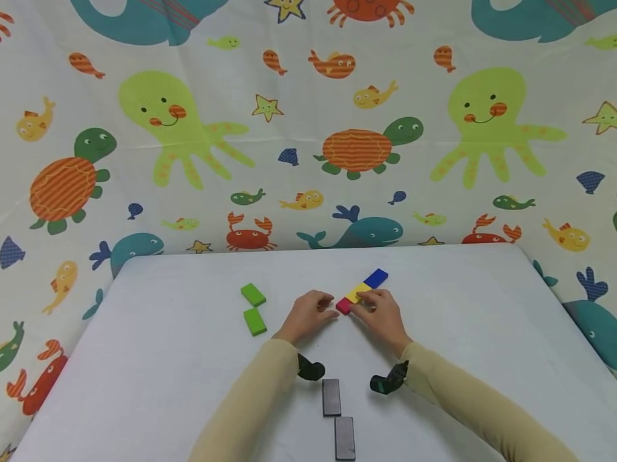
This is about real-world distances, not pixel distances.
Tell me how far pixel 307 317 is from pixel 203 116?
1.598ft

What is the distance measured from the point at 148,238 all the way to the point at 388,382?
0.67 m

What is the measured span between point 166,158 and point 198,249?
290 millimetres

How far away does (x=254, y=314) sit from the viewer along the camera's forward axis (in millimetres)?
667

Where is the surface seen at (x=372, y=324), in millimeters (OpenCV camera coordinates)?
(121, 197, 588)

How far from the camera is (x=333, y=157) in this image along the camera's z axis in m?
0.70

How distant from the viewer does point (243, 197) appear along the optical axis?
774 millimetres

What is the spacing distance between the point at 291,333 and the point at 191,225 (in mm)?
438

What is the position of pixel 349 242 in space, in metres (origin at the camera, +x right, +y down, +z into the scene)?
(0.113, 0.037, 0.870)

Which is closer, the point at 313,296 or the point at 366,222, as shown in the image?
the point at 313,296

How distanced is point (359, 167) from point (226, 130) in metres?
0.30

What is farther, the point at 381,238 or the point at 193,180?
the point at 381,238

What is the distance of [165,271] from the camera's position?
0.78 meters

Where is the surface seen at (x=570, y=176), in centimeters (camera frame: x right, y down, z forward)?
(51.6, -11.9, 60.9)

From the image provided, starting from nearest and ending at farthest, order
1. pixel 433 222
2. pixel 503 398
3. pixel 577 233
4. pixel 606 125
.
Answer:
pixel 503 398 → pixel 606 125 → pixel 577 233 → pixel 433 222

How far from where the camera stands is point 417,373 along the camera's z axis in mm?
474

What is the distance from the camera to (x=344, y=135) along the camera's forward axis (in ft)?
2.21

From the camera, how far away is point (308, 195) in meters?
0.78

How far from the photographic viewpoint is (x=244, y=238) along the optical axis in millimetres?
862

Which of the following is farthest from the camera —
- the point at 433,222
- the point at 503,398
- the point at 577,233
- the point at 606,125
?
the point at 433,222

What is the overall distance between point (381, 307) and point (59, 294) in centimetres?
61.6

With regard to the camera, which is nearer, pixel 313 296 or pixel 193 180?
pixel 313 296

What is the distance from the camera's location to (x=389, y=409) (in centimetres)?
51.7
